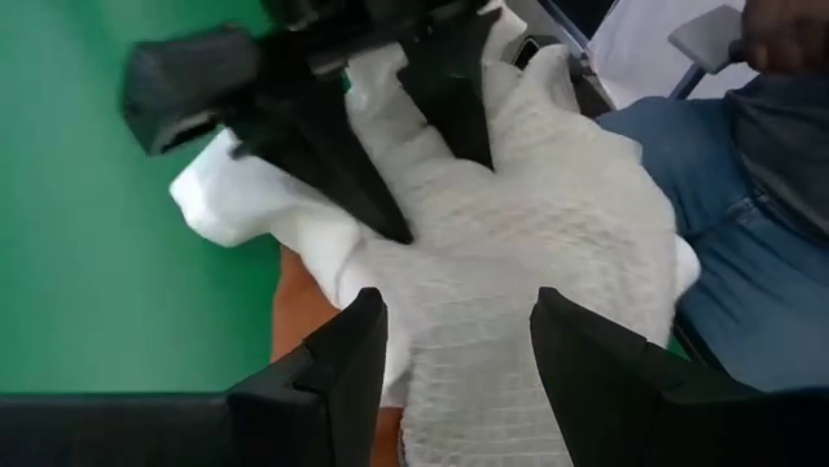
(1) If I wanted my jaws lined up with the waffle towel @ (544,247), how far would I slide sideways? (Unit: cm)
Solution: 4 right
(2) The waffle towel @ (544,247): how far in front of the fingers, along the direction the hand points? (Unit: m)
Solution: 0.07
